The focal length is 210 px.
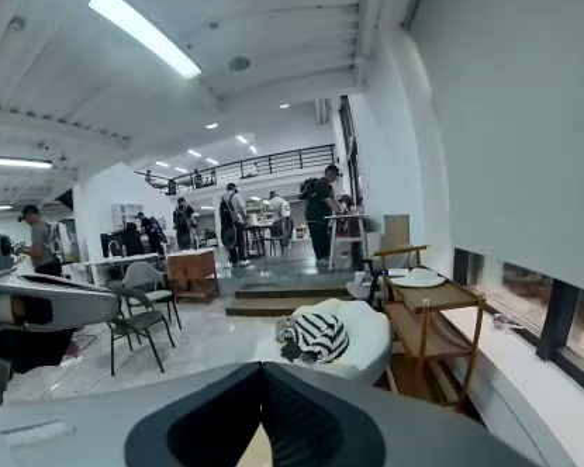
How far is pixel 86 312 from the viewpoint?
10.4 cm

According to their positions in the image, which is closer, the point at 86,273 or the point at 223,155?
the point at 86,273

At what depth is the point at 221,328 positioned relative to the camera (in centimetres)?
195.3

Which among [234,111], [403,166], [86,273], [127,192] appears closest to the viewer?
[403,166]

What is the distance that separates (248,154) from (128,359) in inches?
181.20

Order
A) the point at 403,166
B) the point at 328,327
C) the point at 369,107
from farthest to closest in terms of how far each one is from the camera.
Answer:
1. the point at 369,107
2. the point at 403,166
3. the point at 328,327

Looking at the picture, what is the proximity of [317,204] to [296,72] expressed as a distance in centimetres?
176.1

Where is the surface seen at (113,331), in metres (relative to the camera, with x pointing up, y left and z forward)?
(-0.717, 1.331, 1.161)

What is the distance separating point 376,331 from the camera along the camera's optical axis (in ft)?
3.408

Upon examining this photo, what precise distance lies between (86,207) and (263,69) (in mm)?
4202

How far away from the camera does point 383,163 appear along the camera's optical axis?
7.448ft

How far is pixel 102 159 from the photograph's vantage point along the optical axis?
2.994 metres

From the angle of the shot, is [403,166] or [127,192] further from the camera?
[127,192]

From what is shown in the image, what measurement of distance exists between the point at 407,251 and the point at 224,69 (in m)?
2.531

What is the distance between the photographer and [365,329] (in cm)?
111.6

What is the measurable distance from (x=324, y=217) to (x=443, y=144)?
175.0cm

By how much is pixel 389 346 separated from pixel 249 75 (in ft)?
9.587

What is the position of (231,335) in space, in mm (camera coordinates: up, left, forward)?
(-964, 561, 1811)

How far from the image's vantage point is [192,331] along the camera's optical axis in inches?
74.43

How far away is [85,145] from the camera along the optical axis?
243.5cm

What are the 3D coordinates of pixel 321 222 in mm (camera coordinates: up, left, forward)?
(155, -425, 3084)

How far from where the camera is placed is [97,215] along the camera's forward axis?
342.7 centimetres

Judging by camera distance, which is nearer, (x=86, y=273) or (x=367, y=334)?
(x=367, y=334)
